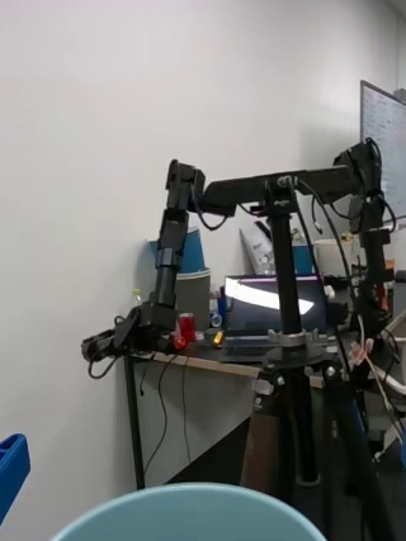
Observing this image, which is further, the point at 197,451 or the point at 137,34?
the point at 197,451

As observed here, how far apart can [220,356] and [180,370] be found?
534 millimetres

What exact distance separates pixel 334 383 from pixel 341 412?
0.154 feet

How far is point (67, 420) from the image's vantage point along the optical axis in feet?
5.226

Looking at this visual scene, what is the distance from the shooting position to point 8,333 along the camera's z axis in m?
1.417

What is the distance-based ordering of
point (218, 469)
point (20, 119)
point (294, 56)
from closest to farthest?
1. point (20, 119)
2. point (218, 469)
3. point (294, 56)

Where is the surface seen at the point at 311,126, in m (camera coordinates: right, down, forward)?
(0.674, -0.895, 3.134)

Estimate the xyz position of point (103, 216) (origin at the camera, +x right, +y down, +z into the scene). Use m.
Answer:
(-0.338, -0.183, 1.717)

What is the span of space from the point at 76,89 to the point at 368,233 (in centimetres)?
117.7

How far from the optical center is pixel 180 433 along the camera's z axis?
2073mm

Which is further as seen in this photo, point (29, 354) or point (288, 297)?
point (29, 354)

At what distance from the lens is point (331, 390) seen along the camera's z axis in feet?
2.476

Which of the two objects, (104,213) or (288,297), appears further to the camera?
(104,213)

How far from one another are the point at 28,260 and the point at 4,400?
411mm

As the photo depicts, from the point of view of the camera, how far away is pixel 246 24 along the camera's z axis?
2.478 meters

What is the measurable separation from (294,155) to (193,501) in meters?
2.798

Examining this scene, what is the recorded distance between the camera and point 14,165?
1437 mm

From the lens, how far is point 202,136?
2187 millimetres

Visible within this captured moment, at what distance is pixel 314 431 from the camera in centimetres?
80.3

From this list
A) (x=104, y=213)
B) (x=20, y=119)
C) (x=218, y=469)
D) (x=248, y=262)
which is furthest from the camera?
(x=248, y=262)

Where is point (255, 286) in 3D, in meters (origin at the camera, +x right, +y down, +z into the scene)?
(0.189, 0.061, 1.786)

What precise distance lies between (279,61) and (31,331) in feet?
6.763

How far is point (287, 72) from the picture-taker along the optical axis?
285.5cm
